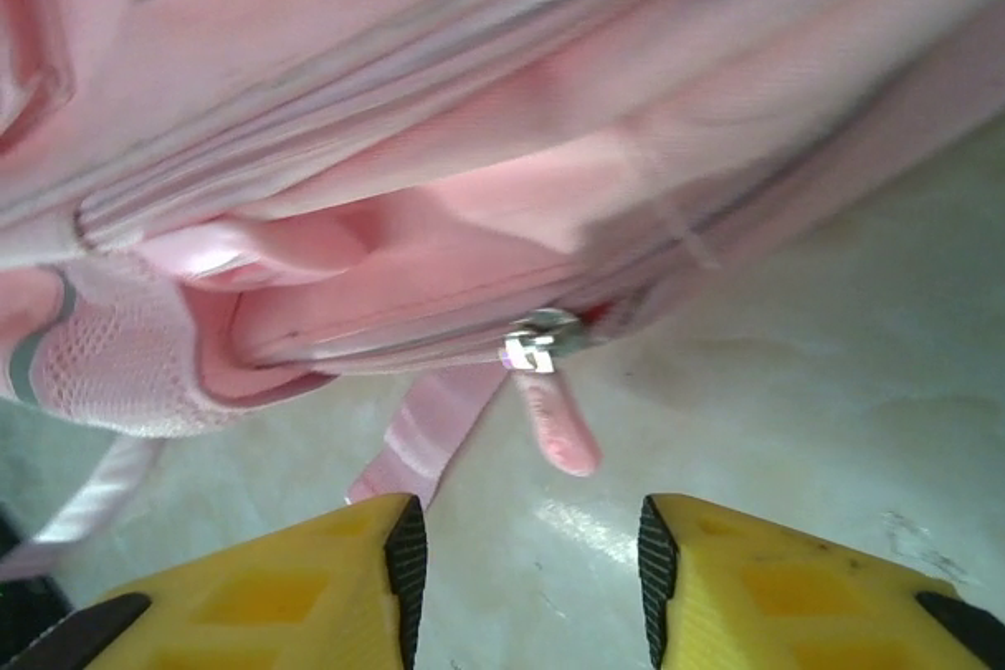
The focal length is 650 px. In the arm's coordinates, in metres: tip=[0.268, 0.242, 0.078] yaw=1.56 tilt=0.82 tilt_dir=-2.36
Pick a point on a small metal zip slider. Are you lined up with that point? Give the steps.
Small metal zip slider: pixel (533, 348)
Where the gripper would land if it went straight down: (716, 455)
Error right in the image ~ -0.015 m
Error up in the image ~ 0.025 m
Image right, in the arm's axes = (cos(yaw), sin(yaw)) = (cos(1.56), sin(1.56)) = (0.011, 1.000)
Image up, in the arm's axes = (-sin(yaw), cos(yaw)) = (-1.000, 0.011)
Move = error right * image right + error up * image up = -0.015 * (0.011, 1.000) + 0.025 * (-1.000, 0.011) = (-0.025, -0.015) m
New position = tip + move = (0.268, 0.242) + (-0.025, -0.015) = (0.243, 0.227) m
Distance to move = sqrt((-0.025)**2 + (-0.015)**2) = 0.029 m
Lined up (within 0.02 m)? 0.029 >= 0.02, so no
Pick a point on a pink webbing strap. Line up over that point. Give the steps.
Pink webbing strap: pixel (430, 430)
Where the gripper would land if it went straight down: (716, 455)
Error right in the image ~ -0.088 m
Error up in the image ~ -0.001 m
Image right, in the arm's axes = (cos(yaw), sin(yaw)) = (cos(1.56), sin(1.56)) = (0.011, 1.000)
Image up, in the arm's axes = (-sin(yaw), cos(yaw)) = (-1.000, 0.011)
Move = error right * image right + error up * image up = -0.088 * (0.011, 1.000) + (-0.001) * (-1.000, 0.011) = (0.000, -0.088) m
New position = tip + move = (0.268, 0.242) + (0.000, -0.088) = (0.268, 0.154) m
Distance to move = sqrt(0.000**2 + (-0.088)**2) = 0.088 m
Lined up before the move (within 0.02 m)? 0.088 >= 0.02, so no
